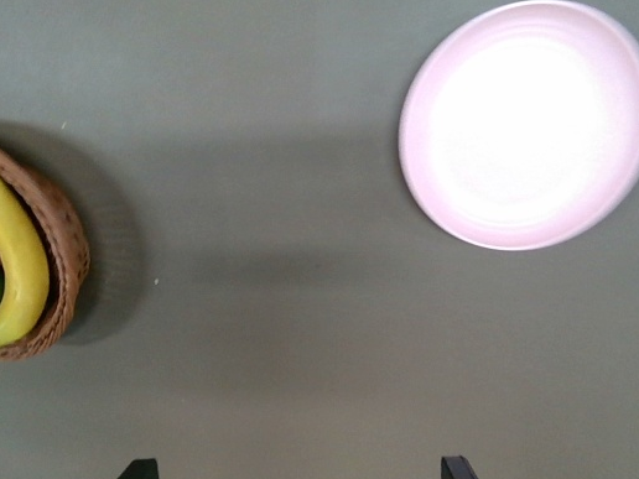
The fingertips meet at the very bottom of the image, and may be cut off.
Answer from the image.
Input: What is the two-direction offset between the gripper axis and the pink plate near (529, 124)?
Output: Right: 0.180 m and up: 0.172 m.
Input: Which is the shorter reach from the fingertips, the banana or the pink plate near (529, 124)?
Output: The pink plate.
